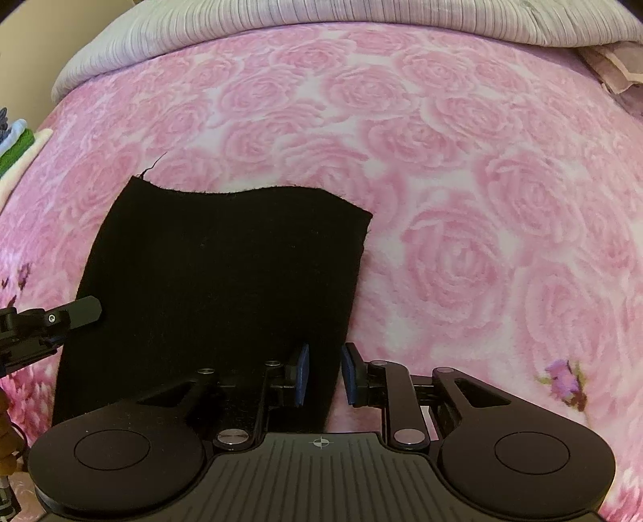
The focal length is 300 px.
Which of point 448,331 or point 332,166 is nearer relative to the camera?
point 448,331

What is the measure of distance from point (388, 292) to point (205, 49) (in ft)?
2.162

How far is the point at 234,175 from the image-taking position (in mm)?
297

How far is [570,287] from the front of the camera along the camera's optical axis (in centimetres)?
19.6

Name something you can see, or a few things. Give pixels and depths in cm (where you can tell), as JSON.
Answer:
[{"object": "black garment", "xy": [218, 266]}, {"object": "grey ribbed duvet", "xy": [363, 16]}, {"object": "pink rose-patterned blanket", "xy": [463, 201], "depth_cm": 24.8}]

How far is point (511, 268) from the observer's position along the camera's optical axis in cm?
21.3

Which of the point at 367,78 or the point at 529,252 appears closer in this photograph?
the point at 529,252

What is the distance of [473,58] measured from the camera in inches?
14.61

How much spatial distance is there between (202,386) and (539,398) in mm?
222

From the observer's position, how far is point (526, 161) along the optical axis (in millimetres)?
264

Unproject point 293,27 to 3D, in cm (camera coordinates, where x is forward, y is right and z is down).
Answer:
(46.9, -5.5, -52.6)

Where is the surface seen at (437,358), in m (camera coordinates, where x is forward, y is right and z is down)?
(0.190, 0.081, 0.057)

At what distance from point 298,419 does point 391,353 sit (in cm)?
7.8

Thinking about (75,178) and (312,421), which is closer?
(312,421)

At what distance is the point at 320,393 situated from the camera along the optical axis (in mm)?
158

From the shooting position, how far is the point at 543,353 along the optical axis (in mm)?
178

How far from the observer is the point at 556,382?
0.166 meters

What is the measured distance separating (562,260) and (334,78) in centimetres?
37.3
